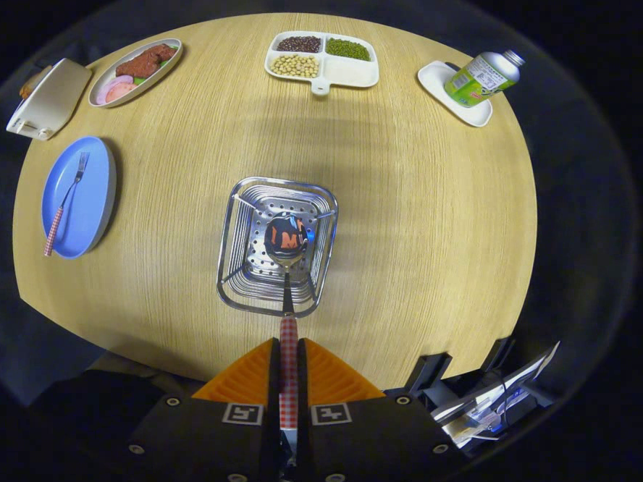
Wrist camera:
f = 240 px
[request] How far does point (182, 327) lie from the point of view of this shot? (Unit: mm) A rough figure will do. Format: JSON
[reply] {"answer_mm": 254}
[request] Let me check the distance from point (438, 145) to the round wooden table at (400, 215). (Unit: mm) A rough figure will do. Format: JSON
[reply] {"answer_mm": 130}
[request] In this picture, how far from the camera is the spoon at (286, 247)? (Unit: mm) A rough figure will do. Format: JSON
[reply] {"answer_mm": 242}
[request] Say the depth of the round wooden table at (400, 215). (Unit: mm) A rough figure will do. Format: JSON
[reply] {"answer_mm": 268}
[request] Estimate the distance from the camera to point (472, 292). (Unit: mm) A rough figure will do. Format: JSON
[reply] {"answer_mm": 287}
